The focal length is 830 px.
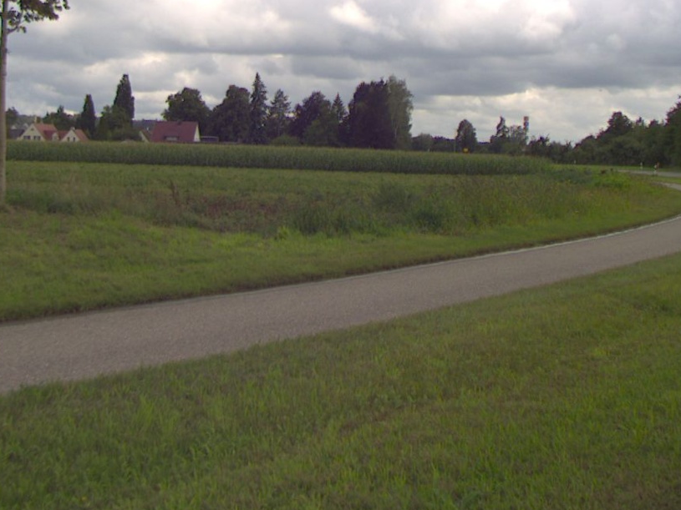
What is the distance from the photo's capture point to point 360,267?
40.7 ft

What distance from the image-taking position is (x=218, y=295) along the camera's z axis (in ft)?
32.4

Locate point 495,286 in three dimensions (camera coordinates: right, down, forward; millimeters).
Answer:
(1956, 371, 11025)

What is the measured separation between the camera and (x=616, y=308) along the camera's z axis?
377 inches

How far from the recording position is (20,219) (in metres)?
11.5

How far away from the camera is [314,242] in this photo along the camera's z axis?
14.2 meters

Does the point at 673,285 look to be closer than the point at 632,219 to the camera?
Yes

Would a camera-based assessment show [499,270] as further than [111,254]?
Yes

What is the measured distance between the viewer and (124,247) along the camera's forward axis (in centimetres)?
1109

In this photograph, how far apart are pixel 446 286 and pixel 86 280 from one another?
4525 mm

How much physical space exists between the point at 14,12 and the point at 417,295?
751 cm

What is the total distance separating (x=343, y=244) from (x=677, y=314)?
5704 mm

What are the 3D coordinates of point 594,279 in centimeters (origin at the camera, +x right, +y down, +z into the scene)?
(331, 27, 1152)

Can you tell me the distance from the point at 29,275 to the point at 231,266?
2.83 meters

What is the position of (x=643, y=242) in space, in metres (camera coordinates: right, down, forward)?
(6.04, -0.30, 17.58)

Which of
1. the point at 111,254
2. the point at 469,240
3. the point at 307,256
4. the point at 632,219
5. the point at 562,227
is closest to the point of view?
the point at 111,254

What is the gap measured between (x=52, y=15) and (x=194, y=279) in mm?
5108

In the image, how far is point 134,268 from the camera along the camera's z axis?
1030cm

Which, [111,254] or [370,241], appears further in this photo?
[370,241]

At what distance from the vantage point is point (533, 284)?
1085cm

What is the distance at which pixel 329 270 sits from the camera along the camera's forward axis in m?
11.9

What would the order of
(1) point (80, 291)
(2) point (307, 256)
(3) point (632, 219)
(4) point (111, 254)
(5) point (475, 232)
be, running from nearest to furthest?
(1) point (80, 291) < (4) point (111, 254) < (2) point (307, 256) < (5) point (475, 232) < (3) point (632, 219)

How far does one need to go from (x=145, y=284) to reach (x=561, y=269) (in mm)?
6382
